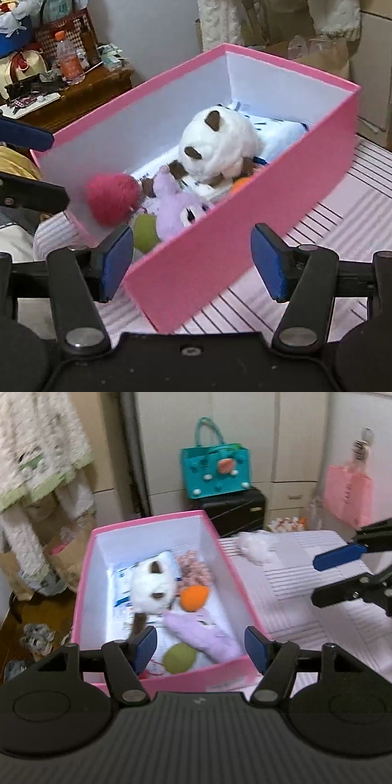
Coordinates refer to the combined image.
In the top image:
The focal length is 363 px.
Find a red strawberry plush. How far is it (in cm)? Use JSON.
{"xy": [113, 198], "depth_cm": 37.8}
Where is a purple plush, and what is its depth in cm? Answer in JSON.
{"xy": [178, 209], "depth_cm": 31.1}
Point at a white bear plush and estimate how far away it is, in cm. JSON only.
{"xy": [220, 140], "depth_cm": 35.0}
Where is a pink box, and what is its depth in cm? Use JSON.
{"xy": [307, 146], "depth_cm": 29.1}
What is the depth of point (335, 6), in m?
1.061
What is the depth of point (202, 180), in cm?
37.6
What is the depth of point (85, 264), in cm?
10.2
